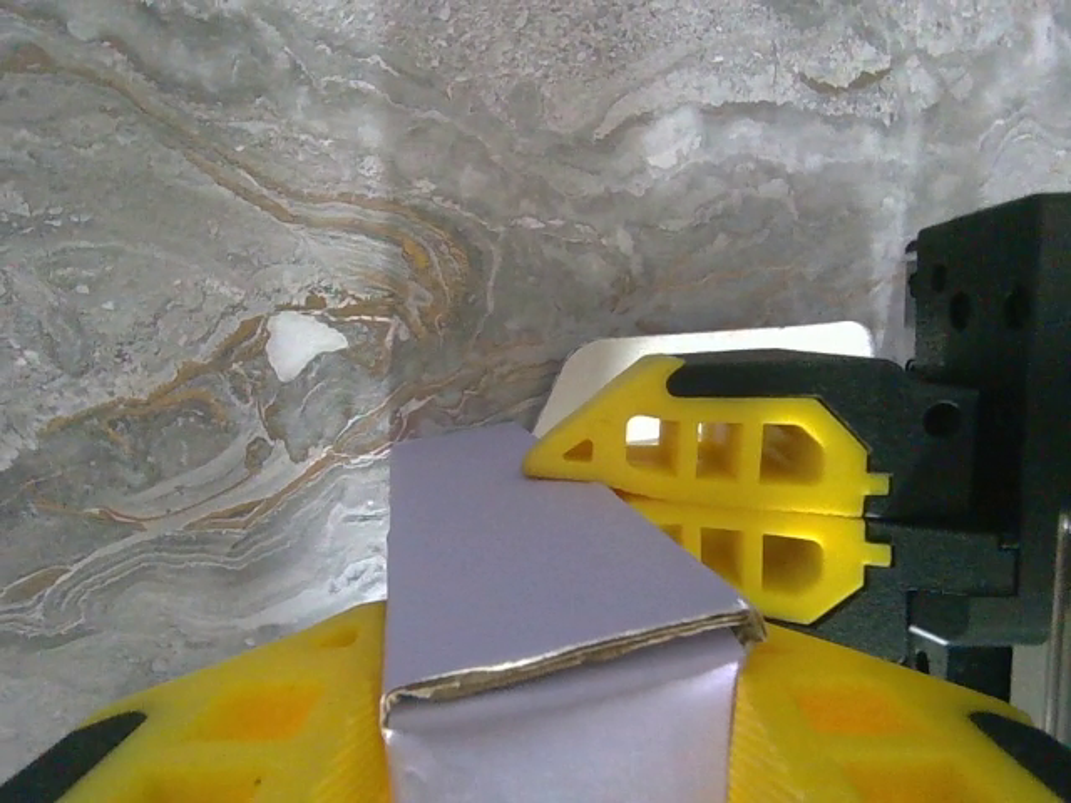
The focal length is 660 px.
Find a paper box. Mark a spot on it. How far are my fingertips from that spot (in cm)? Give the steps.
Where the fingertips would meet: at (552, 649), depth ≈ 9.3 cm
Paper box: at (566, 651), depth ≈ 6.9 cm
Ahead = object depth - fingertip depth = 6.9 - 9.3 = -2.4 cm
Right of the fingertips ≈ 0.1 cm
Down from the fingertips ≈ -0.9 cm
Distance = √(ahead² + right² + down²) = √((-2.4)² + 0.1² + (-0.9)²) = 2.6 cm
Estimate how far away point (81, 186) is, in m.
0.16
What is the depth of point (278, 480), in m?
0.19
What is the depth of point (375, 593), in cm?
20.2
